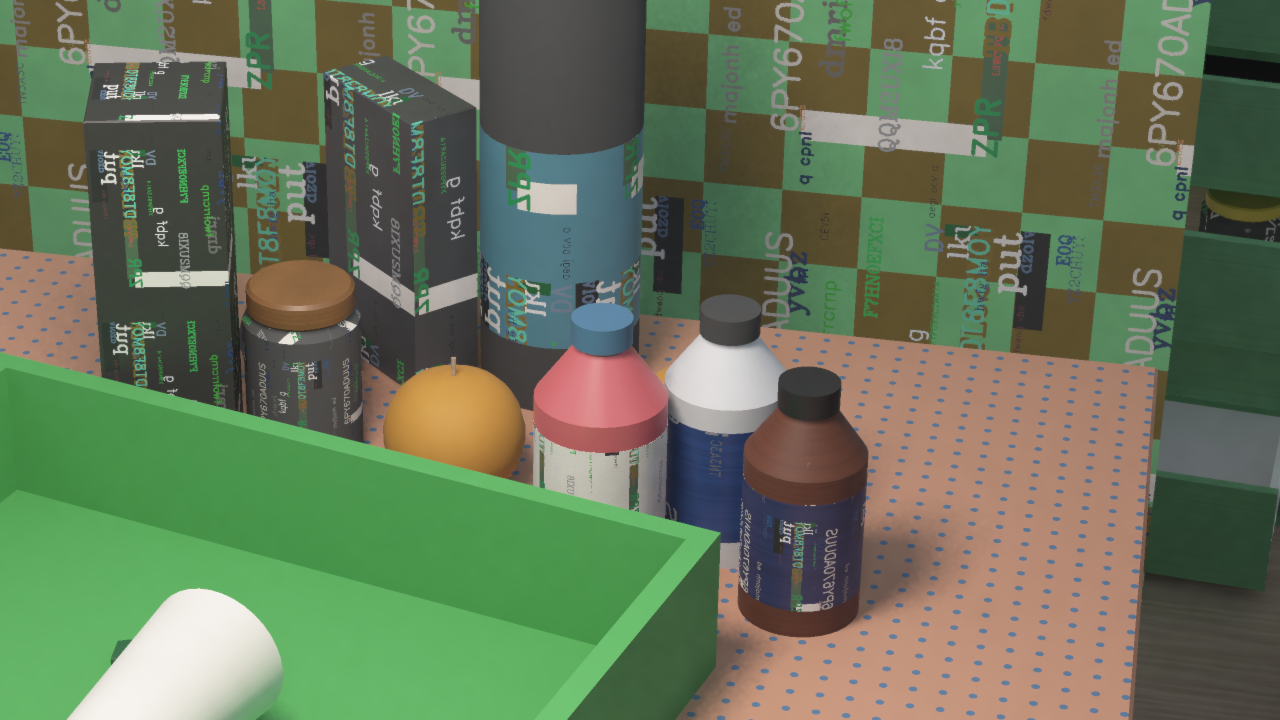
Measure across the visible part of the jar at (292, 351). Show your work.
Actual size ≈ 6.0 cm
Edge pixels: (244, 353), (360, 350)
Size in the image = √((360 − 244)² + (353 − 350)²) = 116 px
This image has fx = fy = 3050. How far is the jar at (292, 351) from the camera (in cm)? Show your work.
Depth = focal length × actual size ÷ size in the image = 3050 × 6.0 ÷ 116 = 157.8 cm
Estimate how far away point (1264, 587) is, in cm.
312.9
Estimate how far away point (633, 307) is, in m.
1.67
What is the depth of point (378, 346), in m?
1.70
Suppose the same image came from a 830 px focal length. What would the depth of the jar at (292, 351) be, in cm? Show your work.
Depth = focal length × actual size ÷ size in the image = 830 × 6.0 ÷ 116 = 42.9 cm
